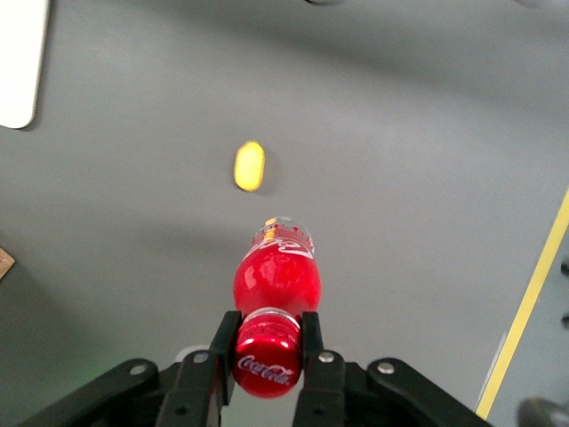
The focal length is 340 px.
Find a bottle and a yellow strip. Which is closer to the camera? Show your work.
Bottle: at (277, 286), depth ≈ 15.8 cm
Yellow strip: at (508, 344), depth ≈ 69.4 cm
Comparison: 15.8 < 69.4
Closer: bottle
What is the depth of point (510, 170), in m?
0.633
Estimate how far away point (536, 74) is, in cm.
60.5
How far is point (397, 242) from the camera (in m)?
0.661
